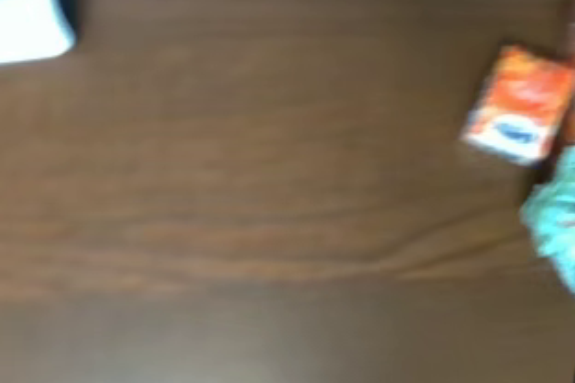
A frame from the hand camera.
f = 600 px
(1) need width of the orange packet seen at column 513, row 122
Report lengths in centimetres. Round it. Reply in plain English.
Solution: To grasp the orange packet seen at column 513, row 122, the gripper must open about 5 centimetres.
